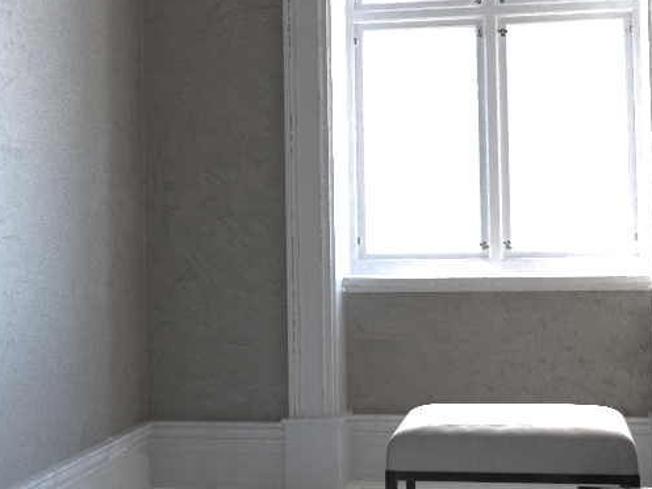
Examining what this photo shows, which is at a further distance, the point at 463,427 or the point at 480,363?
the point at 480,363

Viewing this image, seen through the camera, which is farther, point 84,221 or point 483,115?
point 483,115

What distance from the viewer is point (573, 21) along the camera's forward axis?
524 centimetres

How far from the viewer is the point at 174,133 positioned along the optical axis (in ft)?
17.0

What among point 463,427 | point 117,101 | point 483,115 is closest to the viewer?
point 463,427

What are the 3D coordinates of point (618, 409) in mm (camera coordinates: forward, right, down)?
(5066, 1266, 712)

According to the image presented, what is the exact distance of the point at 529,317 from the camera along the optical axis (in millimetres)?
5128

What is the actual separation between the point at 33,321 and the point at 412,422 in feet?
4.47

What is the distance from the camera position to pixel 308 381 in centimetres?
507

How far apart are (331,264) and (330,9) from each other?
1.11 metres

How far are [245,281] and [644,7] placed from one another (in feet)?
6.88

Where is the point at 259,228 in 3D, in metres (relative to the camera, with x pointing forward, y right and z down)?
(5.13, -0.29, -0.07)

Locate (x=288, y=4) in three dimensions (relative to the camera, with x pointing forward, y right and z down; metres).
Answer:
(5.05, -0.16, -1.05)

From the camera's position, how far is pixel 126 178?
16.5 feet

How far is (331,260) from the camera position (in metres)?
5.07

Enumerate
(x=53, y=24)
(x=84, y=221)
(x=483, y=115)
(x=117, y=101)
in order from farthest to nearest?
1. (x=483, y=115)
2. (x=117, y=101)
3. (x=84, y=221)
4. (x=53, y=24)

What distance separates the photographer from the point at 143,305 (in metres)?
5.22

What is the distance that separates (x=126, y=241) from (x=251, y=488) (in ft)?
3.93

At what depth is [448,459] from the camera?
3.89 metres

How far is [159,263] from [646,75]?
228cm

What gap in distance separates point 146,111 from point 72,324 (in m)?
1.19

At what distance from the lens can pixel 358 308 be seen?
527 centimetres
